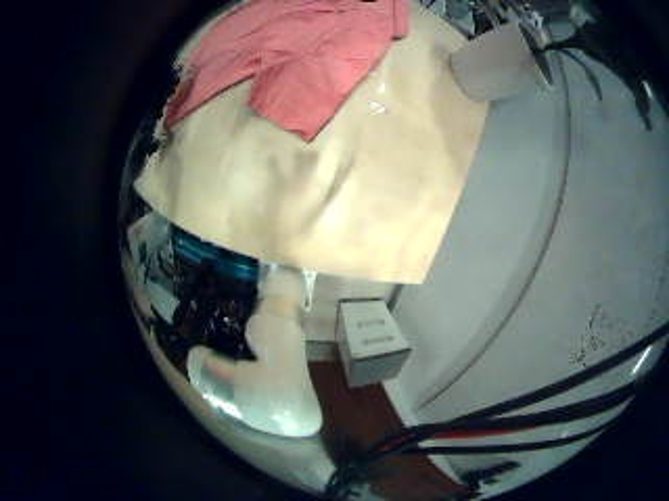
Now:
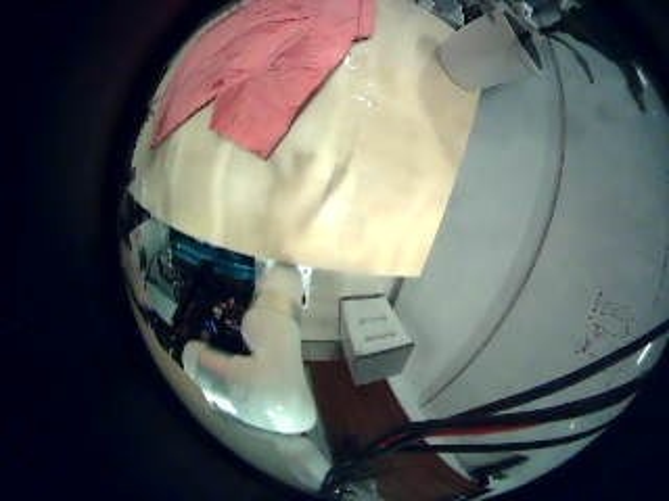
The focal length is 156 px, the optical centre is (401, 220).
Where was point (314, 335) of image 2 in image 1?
[311, 335]
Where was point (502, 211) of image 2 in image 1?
[505, 221]
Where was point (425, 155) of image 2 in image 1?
[432, 164]
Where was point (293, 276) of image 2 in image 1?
[298, 280]
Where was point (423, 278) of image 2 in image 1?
[423, 285]
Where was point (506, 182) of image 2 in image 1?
[510, 192]
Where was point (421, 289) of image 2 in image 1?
[420, 294]
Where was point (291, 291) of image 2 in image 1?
[295, 294]
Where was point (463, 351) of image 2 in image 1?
[460, 358]
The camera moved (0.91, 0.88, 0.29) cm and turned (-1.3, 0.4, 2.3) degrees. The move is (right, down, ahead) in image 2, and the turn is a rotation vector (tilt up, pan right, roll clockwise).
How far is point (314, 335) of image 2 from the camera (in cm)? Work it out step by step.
Same point in image 1: (311, 335)
Lens distortion: too large to triangulate
Depth: about 116.6 cm
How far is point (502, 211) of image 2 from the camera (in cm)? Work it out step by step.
Same point in image 1: (505, 221)
Lens distortion: too large to triangulate
Depth: about 66.3 cm
